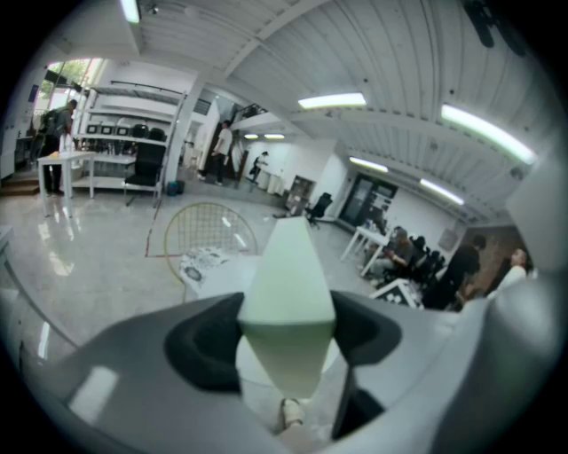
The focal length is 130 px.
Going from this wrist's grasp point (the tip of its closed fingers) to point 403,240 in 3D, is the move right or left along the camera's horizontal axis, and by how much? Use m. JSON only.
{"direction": "right", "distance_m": 2.051}

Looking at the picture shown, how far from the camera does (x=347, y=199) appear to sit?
17.845ft

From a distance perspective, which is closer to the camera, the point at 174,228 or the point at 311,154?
the point at 174,228

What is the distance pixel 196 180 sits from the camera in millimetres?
2924

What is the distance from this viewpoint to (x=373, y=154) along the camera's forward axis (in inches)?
127.65

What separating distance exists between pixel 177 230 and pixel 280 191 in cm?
376.9

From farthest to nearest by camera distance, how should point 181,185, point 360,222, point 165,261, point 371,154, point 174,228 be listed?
point 360,222
point 371,154
point 181,185
point 174,228
point 165,261

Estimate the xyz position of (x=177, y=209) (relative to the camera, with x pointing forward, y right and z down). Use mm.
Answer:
(1938, -1871, -300)

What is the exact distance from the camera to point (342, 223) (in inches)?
212.31

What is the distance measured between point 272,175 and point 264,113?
2.259 metres

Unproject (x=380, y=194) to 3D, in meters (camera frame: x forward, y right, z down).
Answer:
(4.513, 3.744, -1.273)

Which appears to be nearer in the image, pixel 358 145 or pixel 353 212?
pixel 358 145

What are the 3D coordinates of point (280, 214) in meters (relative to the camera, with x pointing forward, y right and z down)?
(3.789, -0.114, -0.367)

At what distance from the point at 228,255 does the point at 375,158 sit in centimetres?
444.2

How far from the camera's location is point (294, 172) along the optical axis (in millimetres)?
4386

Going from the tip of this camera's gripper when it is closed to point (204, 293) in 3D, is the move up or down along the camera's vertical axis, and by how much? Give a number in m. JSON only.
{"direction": "down", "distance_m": 0.153}

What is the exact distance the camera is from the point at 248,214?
117.05 inches

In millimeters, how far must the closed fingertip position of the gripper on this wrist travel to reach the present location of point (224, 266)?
445

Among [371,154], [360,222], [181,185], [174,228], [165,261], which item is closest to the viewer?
[165,261]

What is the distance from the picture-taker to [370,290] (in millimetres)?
1905

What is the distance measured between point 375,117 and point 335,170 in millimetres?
2374

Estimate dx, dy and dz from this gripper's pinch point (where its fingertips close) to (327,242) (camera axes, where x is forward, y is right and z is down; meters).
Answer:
(3.111, 1.065, 0.336)

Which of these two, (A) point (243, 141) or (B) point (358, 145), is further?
(A) point (243, 141)

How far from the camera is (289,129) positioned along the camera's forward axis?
4.201 meters

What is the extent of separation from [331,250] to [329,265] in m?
0.681

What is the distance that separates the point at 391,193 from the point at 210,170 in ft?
22.574

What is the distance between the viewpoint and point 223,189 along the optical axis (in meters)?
3.211
